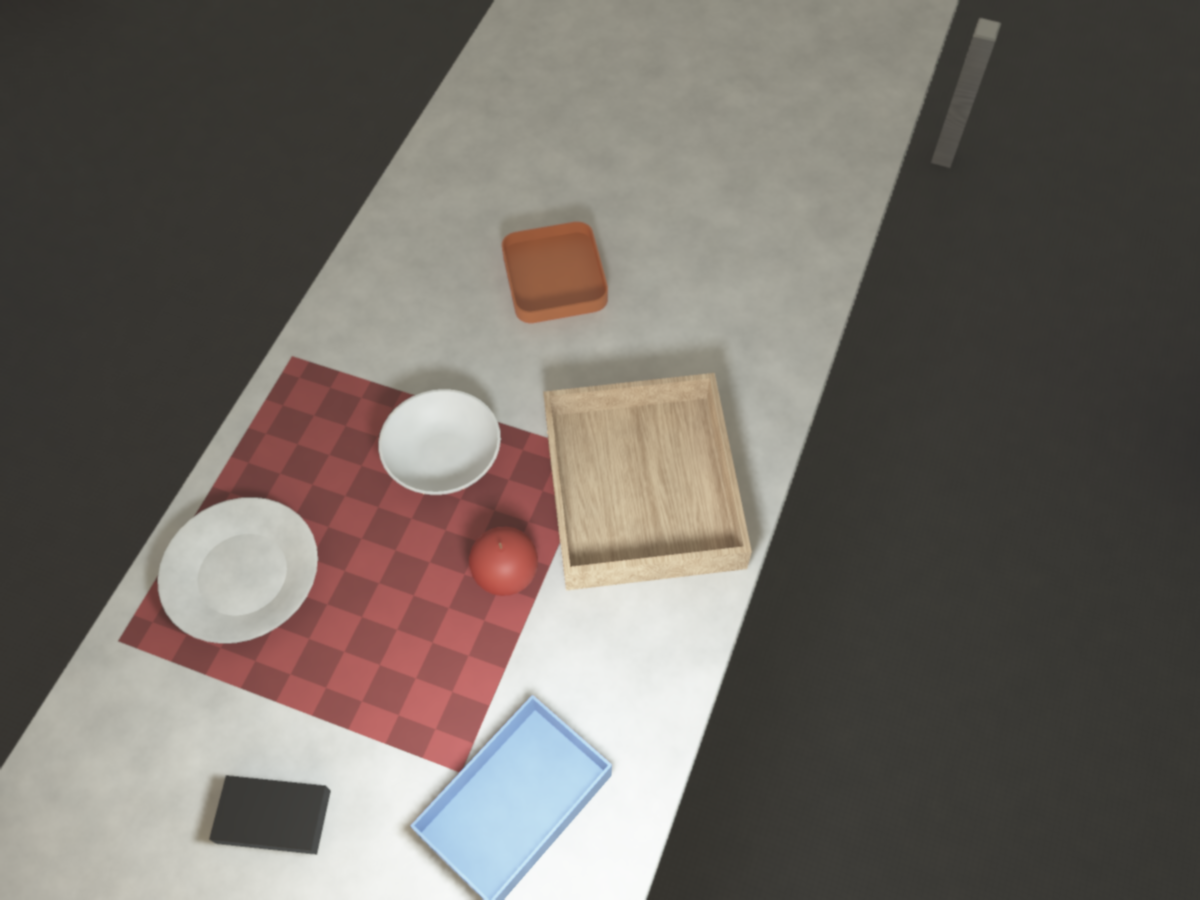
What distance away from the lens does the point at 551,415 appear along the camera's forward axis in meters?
1.382

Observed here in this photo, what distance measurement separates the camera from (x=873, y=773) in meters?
2.056

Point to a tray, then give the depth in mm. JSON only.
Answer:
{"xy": [644, 482], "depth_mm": 1387}

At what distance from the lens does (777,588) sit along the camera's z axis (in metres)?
2.236

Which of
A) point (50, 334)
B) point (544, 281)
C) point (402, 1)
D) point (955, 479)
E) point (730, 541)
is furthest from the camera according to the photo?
point (402, 1)

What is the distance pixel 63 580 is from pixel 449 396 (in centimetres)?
126.0

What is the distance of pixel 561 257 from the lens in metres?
1.561

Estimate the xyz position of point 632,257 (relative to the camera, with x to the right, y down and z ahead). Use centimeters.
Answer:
(4.4, -26.3, 156.4)

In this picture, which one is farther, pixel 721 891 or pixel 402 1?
pixel 402 1

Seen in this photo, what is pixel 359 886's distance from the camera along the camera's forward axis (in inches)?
45.82

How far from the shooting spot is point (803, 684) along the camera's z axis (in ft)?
7.018

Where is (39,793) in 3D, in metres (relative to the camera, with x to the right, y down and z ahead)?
(-0.595, 0.365, 1.214)

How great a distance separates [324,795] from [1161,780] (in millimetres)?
1566

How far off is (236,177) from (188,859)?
1995 mm

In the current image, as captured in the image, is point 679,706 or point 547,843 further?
point 679,706

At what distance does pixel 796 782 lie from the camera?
2.050 m

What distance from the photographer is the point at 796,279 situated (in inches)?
60.69

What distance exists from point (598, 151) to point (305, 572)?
0.750 meters
